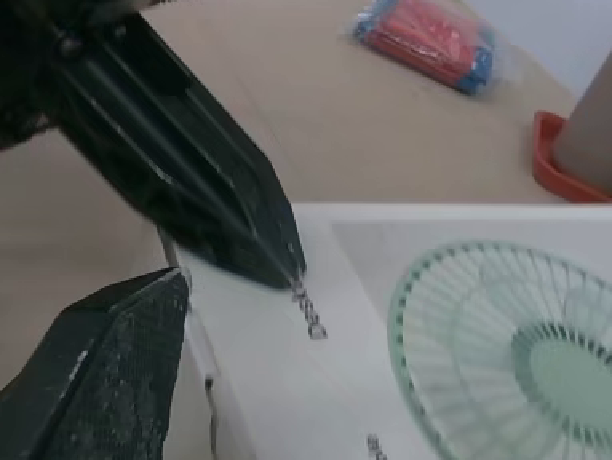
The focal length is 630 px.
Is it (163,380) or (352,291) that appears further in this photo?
(352,291)

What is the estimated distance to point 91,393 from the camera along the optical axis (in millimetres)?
68

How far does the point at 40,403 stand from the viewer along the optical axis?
0.209ft

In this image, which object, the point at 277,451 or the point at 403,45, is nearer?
the point at 277,451

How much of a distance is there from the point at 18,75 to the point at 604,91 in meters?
0.399

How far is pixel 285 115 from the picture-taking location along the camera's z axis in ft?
1.320

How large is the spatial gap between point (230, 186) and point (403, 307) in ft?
0.180

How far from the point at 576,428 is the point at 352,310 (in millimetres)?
62

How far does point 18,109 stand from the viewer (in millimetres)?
145

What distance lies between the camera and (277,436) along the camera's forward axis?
0.127m

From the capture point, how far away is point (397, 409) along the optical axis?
0.141 meters

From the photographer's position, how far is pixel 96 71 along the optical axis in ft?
0.447

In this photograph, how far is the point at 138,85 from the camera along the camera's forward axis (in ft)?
0.460

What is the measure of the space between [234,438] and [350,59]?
1.394ft

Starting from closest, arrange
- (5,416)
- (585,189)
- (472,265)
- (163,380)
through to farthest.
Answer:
1. (5,416)
2. (163,380)
3. (472,265)
4. (585,189)

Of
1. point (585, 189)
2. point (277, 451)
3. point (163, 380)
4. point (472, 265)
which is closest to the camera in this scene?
point (163, 380)

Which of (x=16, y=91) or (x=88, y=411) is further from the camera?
(x=16, y=91)

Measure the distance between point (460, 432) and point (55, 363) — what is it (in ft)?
0.329

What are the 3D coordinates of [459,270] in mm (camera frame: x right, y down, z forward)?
(44, 12, 180)

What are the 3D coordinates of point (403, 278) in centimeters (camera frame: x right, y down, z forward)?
(2.7, 1.4, 17.1)

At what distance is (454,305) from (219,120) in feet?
0.257

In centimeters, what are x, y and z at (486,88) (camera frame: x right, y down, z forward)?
(16.3, -12.7, 55.9)

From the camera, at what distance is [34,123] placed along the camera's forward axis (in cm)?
15.0
